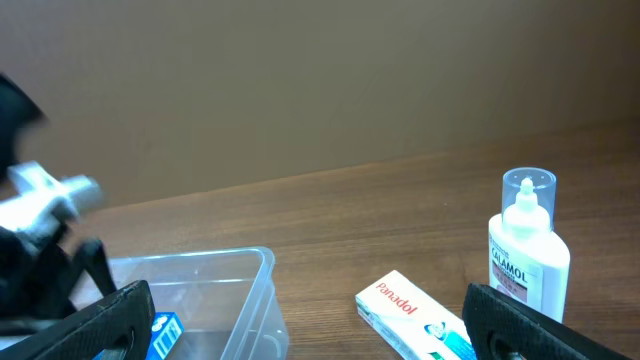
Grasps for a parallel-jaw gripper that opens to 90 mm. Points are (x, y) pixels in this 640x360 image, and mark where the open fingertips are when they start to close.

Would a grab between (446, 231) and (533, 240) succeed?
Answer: No

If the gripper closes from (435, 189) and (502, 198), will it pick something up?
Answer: No

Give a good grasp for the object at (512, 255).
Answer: [[482, 215], [572, 224]]

